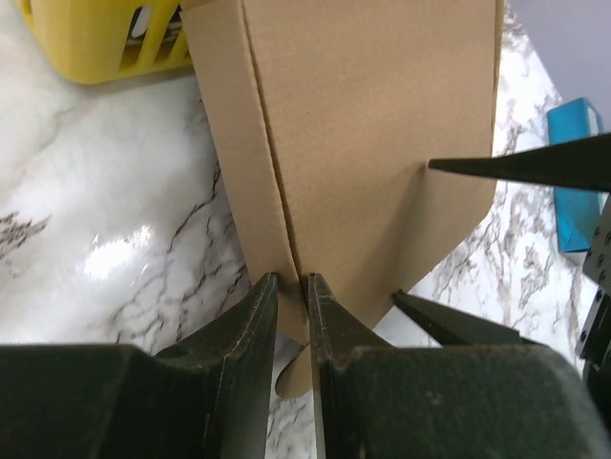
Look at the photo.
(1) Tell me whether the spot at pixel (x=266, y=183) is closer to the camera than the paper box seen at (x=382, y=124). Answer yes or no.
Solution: yes
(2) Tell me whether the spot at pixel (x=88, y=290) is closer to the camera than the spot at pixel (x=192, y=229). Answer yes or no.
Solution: yes
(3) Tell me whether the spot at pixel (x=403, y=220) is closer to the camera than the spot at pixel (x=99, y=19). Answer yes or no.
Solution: no
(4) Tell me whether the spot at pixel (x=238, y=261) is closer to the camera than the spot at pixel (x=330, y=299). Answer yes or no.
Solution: no
